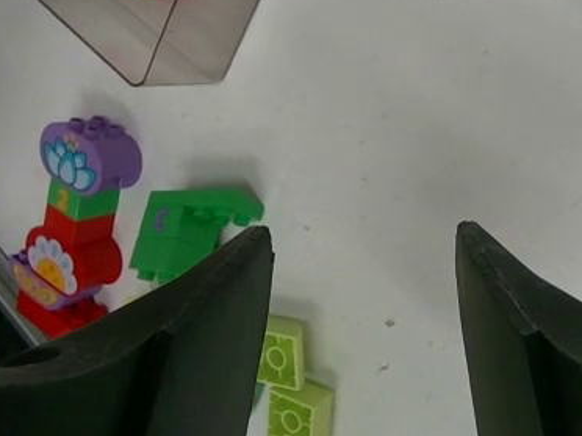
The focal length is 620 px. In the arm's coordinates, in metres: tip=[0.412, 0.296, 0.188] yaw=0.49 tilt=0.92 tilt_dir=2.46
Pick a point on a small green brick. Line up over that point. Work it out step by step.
Small green brick: pixel (299, 425)
Where the gripper would land: (528, 182)
Offset right in the image: about -0.126 m
Offset up in the image: about -0.139 m
Image right, in the arm's axes = (cos(yaw), sin(yaw)) = (cos(0.49), sin(0.49)) = (0.882, 0.471)
Image up, in the arm's axes = (-sin(yaw), cos(yaw)) = (-0.471, 0.882)
Move = offset right * image right + offset up * image up = -0.126 * (0.882, 0.471) + (-0.139) * (-0.471, 0.882) = (-0.046, -0.182) m
New position = tip + move = (0.412, 0.296) + (-0.046, -0.182) = (0.366, 0.114) m
Length of the move = sqrt((-0.046)^2 + (-0.182)^2) = 0.188 m
Lined up to begin with (within 0.02 m)? 0.188 >= 0.02, so no
